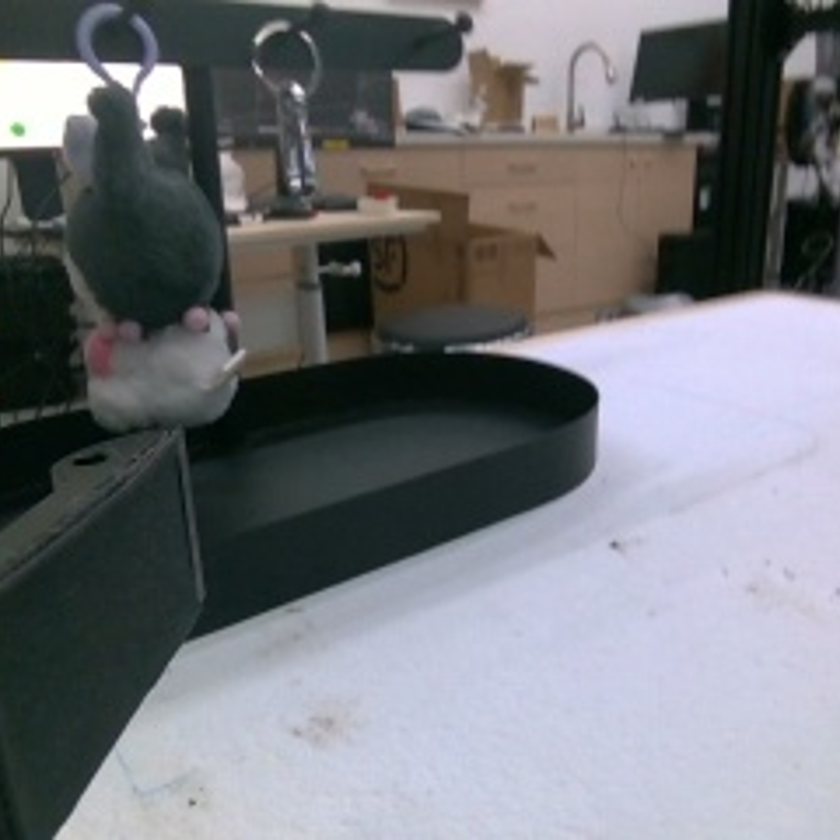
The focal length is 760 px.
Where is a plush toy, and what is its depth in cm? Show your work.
Location: (145, 246)
Edges: (67, 268), (223, 243)
Size in the image = sqrt((223 - 67)**2 + (268 - 243)**2) = 158 px
Real size ~ 5.8 cm
Distance = focal length * real size / size in the image = 760 * 5.8 / 158 = 27.9 cm
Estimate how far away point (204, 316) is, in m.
0.302
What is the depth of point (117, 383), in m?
0.294
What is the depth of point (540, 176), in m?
3.171
